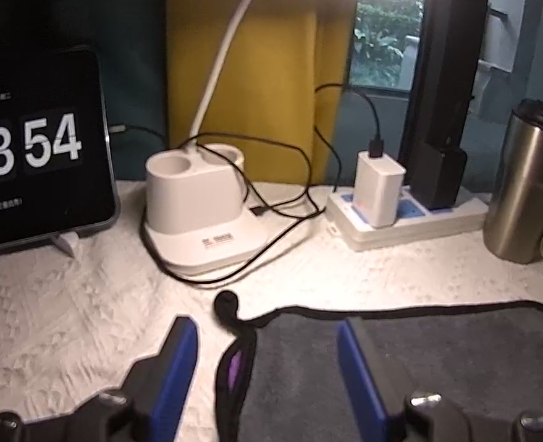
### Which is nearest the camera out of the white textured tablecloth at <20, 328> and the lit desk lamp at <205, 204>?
white textured tablecloth

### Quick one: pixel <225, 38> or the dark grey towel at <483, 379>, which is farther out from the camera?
pixel <225, 38>

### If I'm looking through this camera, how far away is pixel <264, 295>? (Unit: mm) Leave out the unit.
296

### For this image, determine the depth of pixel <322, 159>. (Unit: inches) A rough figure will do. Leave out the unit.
16

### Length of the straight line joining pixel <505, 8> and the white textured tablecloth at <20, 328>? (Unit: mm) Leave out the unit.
2565

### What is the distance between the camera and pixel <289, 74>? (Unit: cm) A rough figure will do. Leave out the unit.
32

